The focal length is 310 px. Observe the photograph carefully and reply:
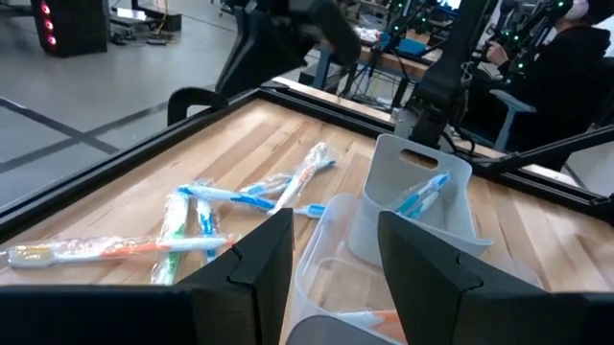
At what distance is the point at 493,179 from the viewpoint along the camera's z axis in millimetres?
645

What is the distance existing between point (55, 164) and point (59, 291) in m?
2.167

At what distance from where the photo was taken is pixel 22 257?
265 mm

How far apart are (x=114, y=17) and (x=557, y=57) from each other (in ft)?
14.703

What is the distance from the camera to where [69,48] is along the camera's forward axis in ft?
9.871

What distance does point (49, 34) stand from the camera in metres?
2.856

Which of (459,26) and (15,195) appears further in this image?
(15,195)

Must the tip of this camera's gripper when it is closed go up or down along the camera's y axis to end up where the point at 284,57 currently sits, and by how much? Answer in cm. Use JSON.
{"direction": "up", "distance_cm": 11.6}

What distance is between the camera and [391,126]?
2.355ft

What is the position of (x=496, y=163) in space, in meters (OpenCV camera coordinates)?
(0.388, -0.024, 0.640)

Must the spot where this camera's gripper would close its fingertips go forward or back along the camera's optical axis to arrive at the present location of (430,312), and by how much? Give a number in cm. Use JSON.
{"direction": "back", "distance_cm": 4.0}

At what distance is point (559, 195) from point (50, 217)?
2.729 ft

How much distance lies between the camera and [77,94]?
95.93 inches

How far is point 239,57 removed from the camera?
26.0 cm

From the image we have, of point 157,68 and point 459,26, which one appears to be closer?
point 459,26

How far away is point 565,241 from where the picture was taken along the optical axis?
1.685 ft

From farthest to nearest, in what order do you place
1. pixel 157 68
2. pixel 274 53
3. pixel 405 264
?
1. pixel 157 68
2. pixel 274 53
3. pixel 405 264

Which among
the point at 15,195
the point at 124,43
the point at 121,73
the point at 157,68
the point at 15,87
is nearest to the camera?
the point at 15,195

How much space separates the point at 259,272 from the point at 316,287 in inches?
10.91

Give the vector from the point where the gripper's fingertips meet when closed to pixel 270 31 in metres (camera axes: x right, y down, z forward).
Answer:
(-0.041, -0.133, 0.135)

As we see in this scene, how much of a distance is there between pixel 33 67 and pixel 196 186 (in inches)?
129.76

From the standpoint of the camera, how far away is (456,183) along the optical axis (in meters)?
0.470

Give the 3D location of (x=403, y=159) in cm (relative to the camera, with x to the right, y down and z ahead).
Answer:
(15.0, -2.5, 49.3)

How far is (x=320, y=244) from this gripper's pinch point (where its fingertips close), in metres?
0.273

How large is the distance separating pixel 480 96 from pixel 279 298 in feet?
7.455

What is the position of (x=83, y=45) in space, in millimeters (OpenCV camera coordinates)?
(-2296, -1322, 3132)

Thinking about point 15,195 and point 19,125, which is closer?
point 15,195
